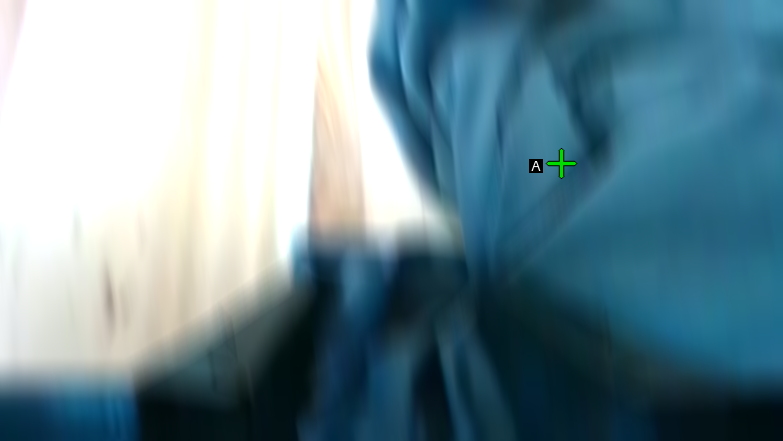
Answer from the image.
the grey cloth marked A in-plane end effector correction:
right: 0.037 meters; up: 0.028 meters
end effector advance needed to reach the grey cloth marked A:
0.012 meters
